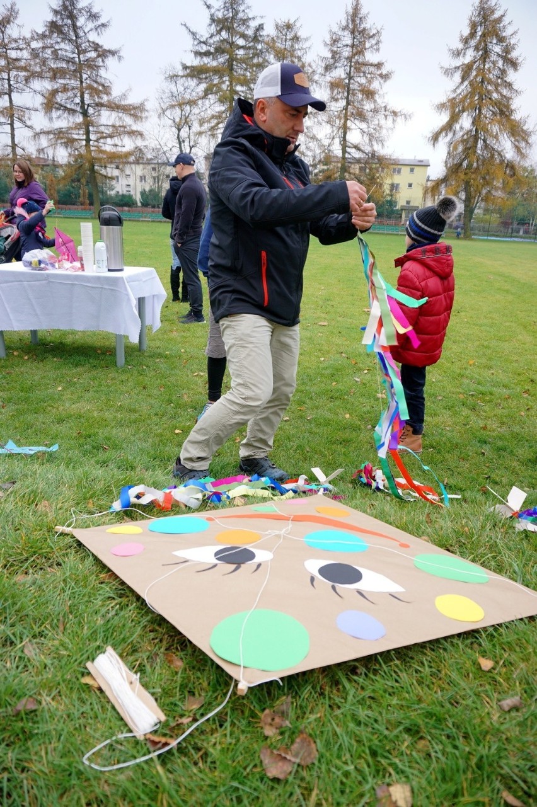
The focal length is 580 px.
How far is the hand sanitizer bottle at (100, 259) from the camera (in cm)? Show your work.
Endpoints: (100, 241), (101, 272)
True size ≈ 30.3 cm
Apparent size = sqrt((101 - 100)^2 + (272 - 241)^2) = 31 px
Distance from the camera = focal length * true size / apparent size = 580 * 30.3 / 31 = 566.9 cm
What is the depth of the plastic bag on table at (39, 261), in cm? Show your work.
Endpoints: (21, 260), (57, 259)
True size ≈ 36.0 cm
Apparent size = sqrt((57 - 21)^2 + (260 - 259)^2) = 36 px
Distance from the camera = focal length * true size / apparent size = 580 * 36.0 / 36 = 580.0 cm
